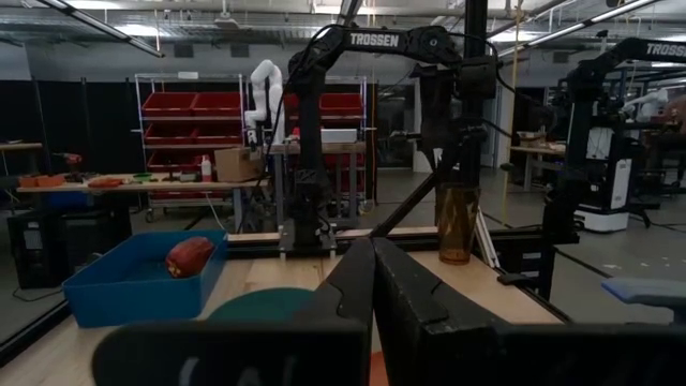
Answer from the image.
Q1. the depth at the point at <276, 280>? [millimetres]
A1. roughly 641 millimetres

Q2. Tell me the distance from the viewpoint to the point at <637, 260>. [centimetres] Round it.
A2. roughly 287 centimetres

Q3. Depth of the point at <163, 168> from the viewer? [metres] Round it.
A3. roughly 3.46 metres

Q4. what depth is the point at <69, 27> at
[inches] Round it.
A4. roughly 171 inches

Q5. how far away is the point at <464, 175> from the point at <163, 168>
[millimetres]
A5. roughly 3431 millimetres

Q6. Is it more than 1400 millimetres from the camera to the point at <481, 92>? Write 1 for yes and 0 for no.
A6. 0

